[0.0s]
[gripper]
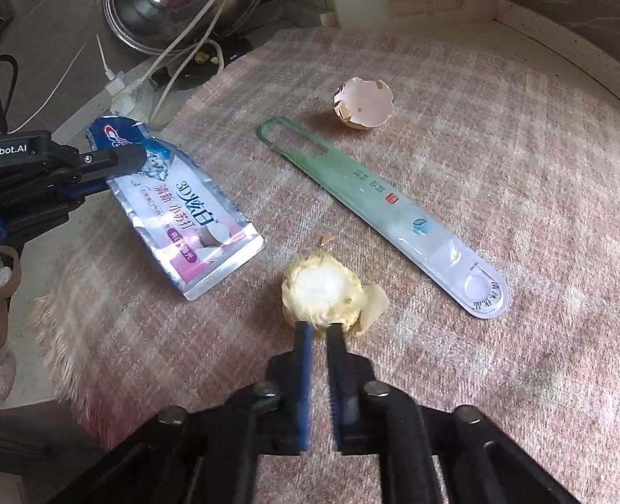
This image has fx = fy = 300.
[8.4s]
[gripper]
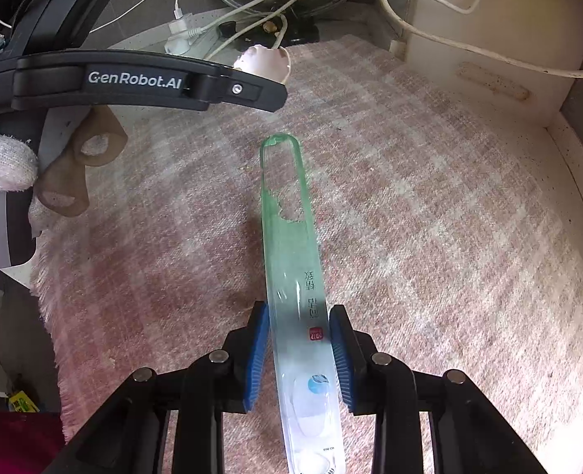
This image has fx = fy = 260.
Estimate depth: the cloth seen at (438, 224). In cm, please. 15.6 centimetres
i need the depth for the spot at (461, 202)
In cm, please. 16.3 centimetres
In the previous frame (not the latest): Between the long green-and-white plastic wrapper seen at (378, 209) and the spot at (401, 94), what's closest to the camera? the long green-and-white plastic wrapper seen at (378, 209)
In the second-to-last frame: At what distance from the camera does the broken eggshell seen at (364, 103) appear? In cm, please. 19.5 centimetres
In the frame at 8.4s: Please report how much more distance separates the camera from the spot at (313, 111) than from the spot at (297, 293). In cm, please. 8.8 centimetres
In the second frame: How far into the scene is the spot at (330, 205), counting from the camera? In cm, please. 16.8 centimetres
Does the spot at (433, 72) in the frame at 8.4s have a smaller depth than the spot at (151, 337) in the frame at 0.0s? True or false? false
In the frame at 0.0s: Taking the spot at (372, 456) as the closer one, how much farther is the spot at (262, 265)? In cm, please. 6.9 centimetres
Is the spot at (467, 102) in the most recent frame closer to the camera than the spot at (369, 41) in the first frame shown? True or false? true
